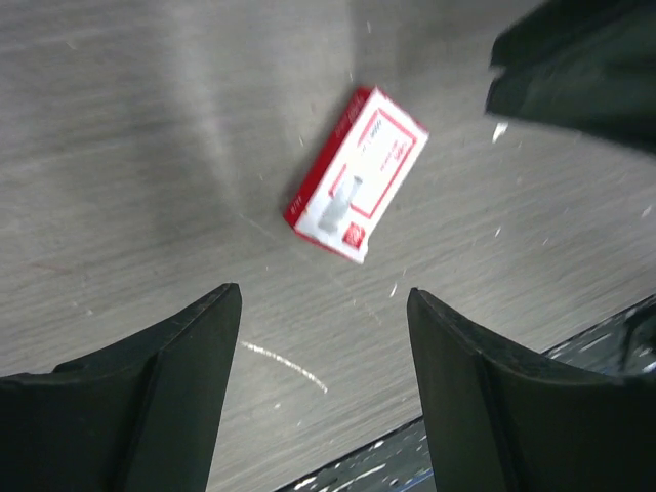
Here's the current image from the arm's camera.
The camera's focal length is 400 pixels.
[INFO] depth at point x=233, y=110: 0.160m
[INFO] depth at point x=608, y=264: 0.319m
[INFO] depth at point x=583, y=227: 0.287m
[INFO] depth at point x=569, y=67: 0.126m
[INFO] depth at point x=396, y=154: 0.181m
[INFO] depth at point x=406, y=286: 0.235m
